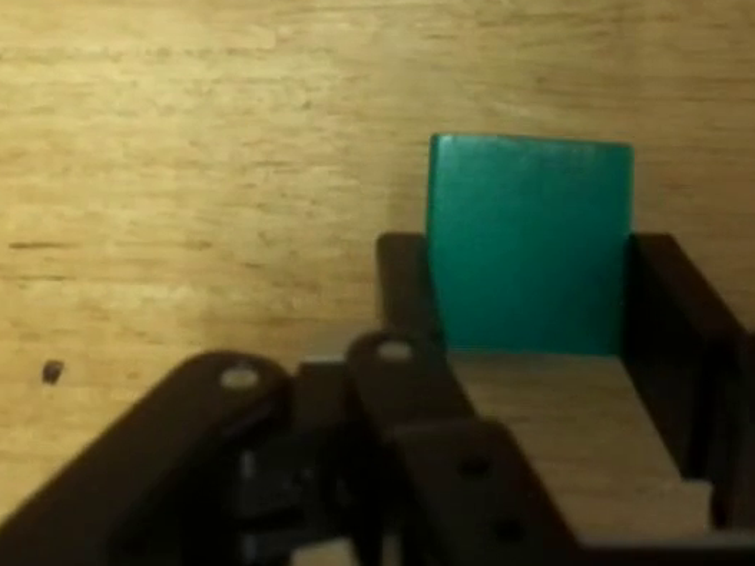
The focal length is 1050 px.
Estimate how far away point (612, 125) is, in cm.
19.0
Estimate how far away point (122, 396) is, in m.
0.198
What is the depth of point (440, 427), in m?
0.104
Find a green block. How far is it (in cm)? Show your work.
Location: (525, 192)
Opposite edges: (523, 351), (532, 137)
Apparent span = √((532 - 523)² + (351 - 137)²) = 214 px
Actual span ≈ 3.3 cm
Depth = focal length · actual span / apparent span = 1050 · 3.3 / 214 = 16.2 cm
